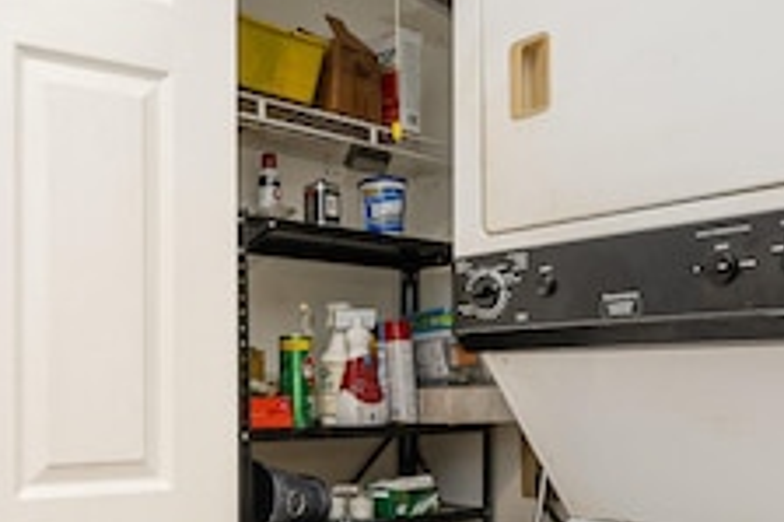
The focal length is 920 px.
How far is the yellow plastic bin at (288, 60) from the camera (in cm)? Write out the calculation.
Opposite edges: (237, 48), (322, 70)
Physical size ≈ 20.6 cm
Apparent size = √((322 − 237)² + (70 − 48)²) = 88 px
Depth = focal length × physical size / apparent size = 920 × 20.6 / 88 = 215.4 cm
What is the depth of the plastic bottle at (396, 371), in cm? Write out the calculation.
Opposite edges: (395, 319), (402, 424)
Physical size ≈ 25.4 cm
Apparent size = √((402 − 395)² + (424 − 319)²) = 105 px
Depth = focal length × physical size / apparent size = 920 × 25.4 / 105 = 222.6 cm
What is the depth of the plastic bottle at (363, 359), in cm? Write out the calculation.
Opposite edges: (358, 308), (365, 425)
Physical size ≈ 27.3 cm
Apparent size = √((365 − 358)² + (425 − 308)²) = 117 px
Depth = focal length × physical size / apparent size = 920 × 27.3 / 117 = 214.7 cm
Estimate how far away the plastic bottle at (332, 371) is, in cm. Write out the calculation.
Opposite edges: (336, 303), (327, 425)
Physical size ≈ 28.9 cm
Apparent size = √((336 − 327)² + (425 − 303)²) = 122 px
Depth = focal length × physical size / apparent size = 920 × 28.9 / 122 = 217.9 cm
